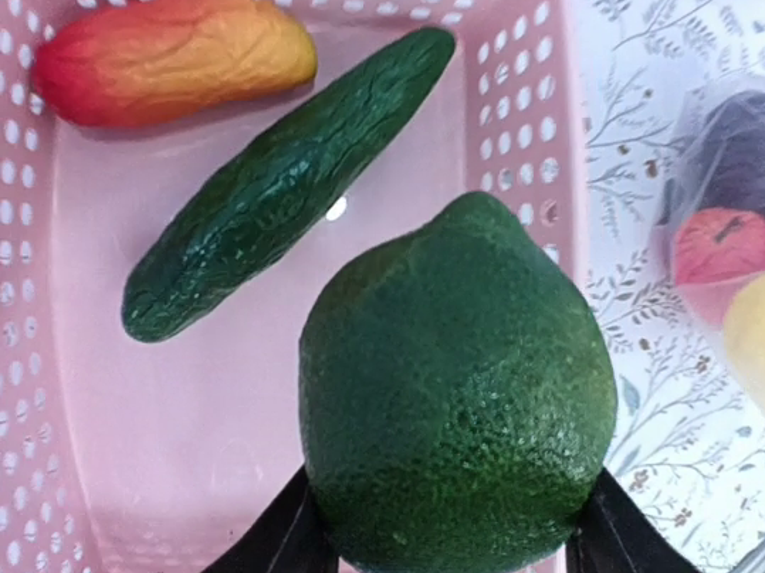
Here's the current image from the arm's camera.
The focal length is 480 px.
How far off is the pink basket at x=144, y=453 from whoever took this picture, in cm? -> ~17.1 cm.
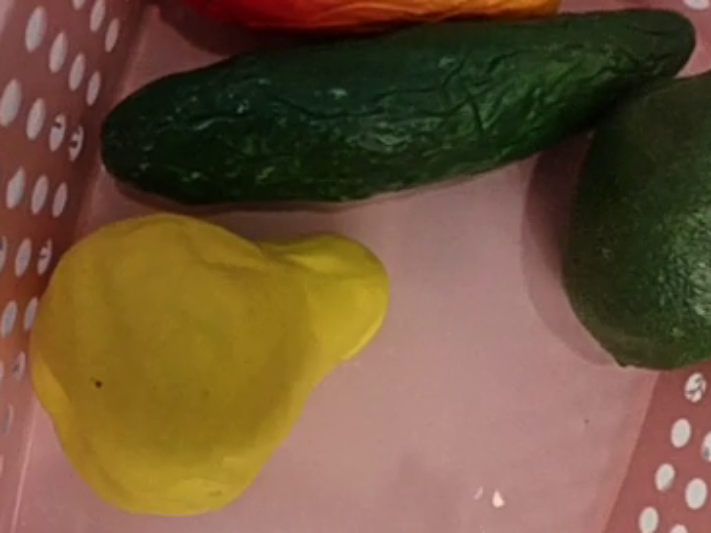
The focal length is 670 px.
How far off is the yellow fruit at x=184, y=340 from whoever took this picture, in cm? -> ~12.2 cm.
